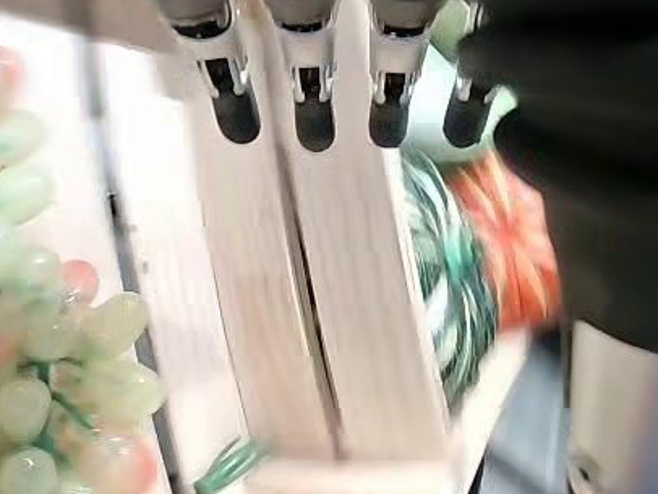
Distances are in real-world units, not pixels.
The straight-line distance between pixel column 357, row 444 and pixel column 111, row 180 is 200 mm.
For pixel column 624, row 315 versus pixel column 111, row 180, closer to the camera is pixel column 624, row 315.
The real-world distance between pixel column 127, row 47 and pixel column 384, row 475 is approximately 273 mm.
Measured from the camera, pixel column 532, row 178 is 65 mm away.
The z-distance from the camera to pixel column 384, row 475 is 286 mm.
